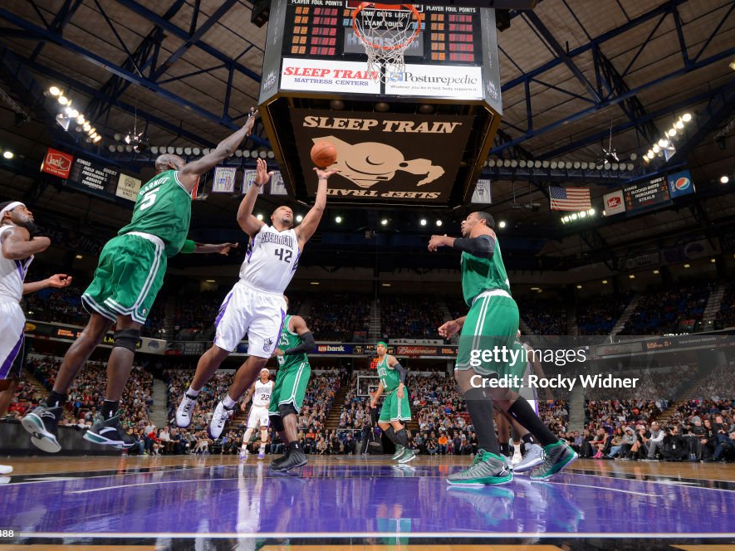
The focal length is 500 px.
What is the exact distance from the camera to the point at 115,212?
23513mm

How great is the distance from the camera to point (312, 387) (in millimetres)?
24759

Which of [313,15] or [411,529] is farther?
[313,15]

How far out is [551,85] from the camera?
14.6m

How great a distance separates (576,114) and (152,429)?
15.8m

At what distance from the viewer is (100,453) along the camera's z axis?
41.1 ft

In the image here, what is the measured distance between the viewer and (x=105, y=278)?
333 centimetres

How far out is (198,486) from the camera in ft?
11.4

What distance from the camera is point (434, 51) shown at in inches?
269

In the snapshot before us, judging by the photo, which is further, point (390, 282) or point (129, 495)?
point (390, 282)

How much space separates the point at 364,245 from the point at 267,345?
20993 millimetres

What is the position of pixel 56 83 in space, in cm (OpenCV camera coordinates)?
(-929, -575, 1505)

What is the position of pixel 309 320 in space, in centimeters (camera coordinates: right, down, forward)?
(-332, 259, 2853)

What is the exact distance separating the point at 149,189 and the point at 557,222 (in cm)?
2342

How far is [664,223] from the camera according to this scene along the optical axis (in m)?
23.7

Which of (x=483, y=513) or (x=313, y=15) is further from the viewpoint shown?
(x=313, y=15)

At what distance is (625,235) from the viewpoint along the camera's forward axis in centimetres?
2535

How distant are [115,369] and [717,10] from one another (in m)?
15.1

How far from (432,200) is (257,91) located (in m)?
8.65

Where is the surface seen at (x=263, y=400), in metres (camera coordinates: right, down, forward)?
(-2.30, 2.77, 11.10)

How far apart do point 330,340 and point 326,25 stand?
2143cm

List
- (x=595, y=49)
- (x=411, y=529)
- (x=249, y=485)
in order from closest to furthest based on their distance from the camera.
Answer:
1. (x=411, y=529)
2. (x=249, y=485)
3. (x=595, y=49)

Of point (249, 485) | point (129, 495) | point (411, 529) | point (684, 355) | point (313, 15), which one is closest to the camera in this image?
point (411, 529)
